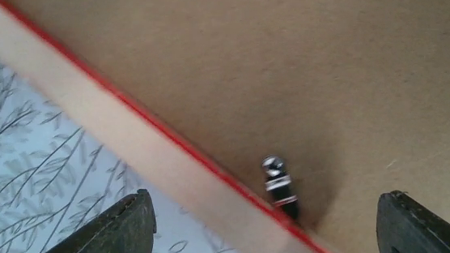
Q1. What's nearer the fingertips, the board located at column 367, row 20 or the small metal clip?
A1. The small metal clip.

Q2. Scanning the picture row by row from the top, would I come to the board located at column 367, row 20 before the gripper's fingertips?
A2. Yes.

